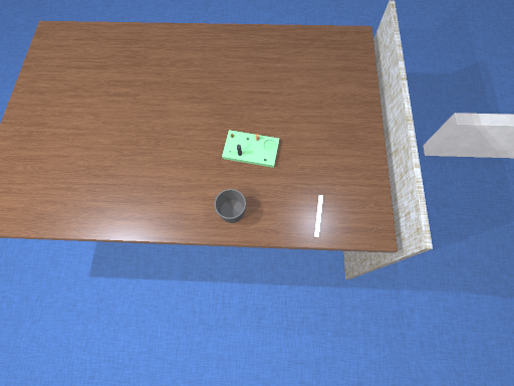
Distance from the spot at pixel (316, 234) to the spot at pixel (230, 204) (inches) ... 11.7
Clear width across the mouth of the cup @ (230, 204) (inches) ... 3.5
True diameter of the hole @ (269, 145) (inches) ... 1.7
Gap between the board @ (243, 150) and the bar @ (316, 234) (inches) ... 7.1
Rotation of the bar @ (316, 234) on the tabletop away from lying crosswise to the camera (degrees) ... 80
